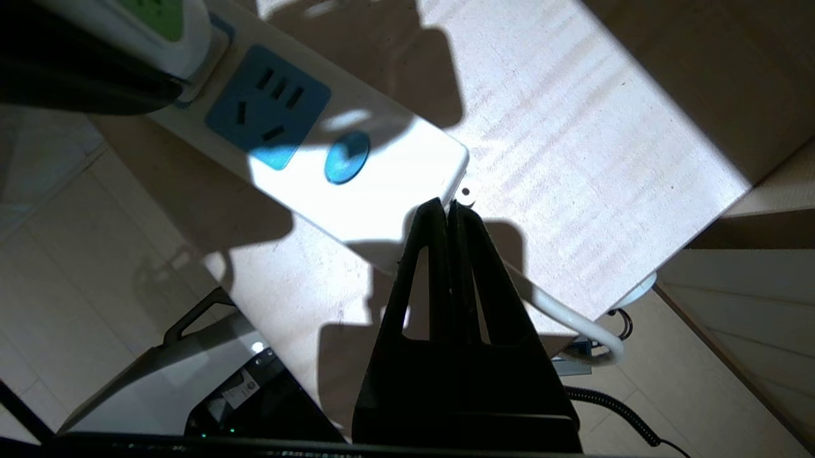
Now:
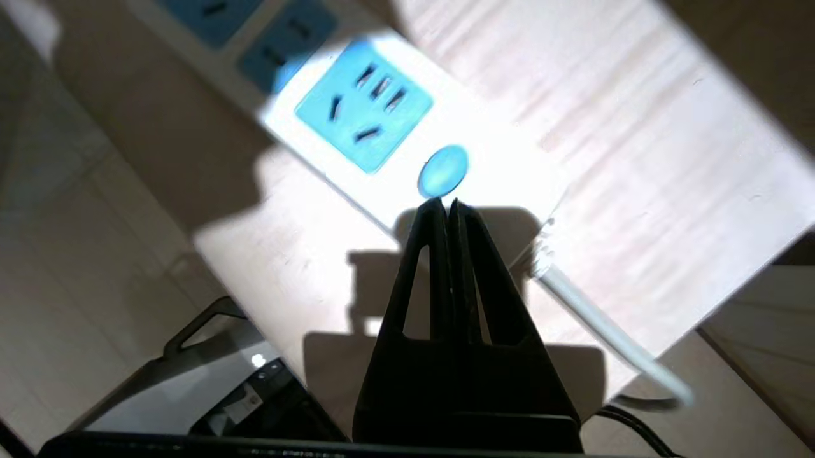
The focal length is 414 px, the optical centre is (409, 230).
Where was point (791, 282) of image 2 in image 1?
[764, 270]
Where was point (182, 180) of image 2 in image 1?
[168, 173]
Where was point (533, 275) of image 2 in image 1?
hidden
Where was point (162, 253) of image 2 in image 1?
[163, 243]
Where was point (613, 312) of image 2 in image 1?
[543, 288]
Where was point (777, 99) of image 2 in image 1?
[694, 100]
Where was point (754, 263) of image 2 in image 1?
[672, 246]
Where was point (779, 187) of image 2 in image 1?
[695, 179]
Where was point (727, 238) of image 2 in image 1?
[648, 224]
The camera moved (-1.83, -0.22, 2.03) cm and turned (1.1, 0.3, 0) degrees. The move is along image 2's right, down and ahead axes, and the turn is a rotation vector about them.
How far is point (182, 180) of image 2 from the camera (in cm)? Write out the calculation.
Match in image 1: (168, 173)
Lens distortion: small
Corrected for the turn = (168, 173) rotated by (-1.1, -0.3, 0) degrees = (166, 181)
Shift in x = 166 - 182 = -16 px
Pixels from centre = 166 - 409 = -243 px
Depth = (focal length × move right - pixels from centre × move ahead) / shift = (414 × (-1.83) - (-243) × 2.03) / (-16) = (-757.62 - (-493.29)) / (-16) = -264.33 / (-16) = 16.5 cm
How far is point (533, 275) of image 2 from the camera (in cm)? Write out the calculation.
Match in image 1: hidden, so can't triangulate
Depth by eye ≈ 14.3 cm
